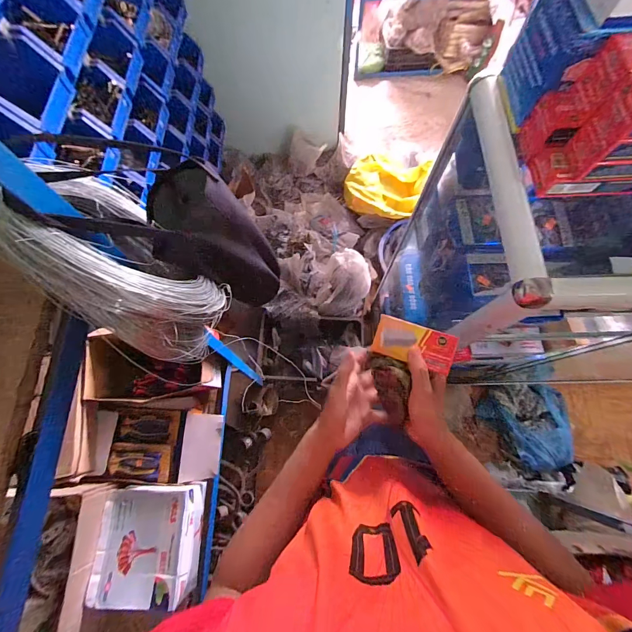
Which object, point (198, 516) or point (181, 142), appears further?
point (181, 142)

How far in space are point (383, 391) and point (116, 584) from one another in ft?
2.119

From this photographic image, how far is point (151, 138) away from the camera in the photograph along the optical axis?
0.953 m

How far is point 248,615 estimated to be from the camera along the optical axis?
291 millimetres

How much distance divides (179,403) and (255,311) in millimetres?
711

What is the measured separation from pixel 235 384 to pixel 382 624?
1.090 metres

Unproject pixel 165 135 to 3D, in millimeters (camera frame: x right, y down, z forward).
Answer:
(-469, -562, 1022)

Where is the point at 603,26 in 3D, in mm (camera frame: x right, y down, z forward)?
(306, -309, 351)

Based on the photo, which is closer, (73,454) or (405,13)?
(73,454)

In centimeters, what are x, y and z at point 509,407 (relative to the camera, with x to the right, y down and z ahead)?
(86.9, 41.2, 148.0)

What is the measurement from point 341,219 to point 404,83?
128.7 centimetres

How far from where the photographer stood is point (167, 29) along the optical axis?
1.072 metres

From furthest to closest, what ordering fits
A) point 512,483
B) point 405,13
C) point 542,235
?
point 405,13 → point 512,483 → point 542,235

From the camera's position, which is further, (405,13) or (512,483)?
(405,13)

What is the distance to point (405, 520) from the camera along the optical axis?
1.139ft

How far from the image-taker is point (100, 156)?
0.750 meters

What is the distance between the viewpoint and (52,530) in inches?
26.01

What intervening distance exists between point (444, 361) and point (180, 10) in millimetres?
1459

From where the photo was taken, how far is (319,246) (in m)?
1.501

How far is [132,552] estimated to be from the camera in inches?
25.50

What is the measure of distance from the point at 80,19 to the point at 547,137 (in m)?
0.897

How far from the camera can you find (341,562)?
325mm

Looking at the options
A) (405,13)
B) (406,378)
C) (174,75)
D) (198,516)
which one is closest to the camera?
(406,378)
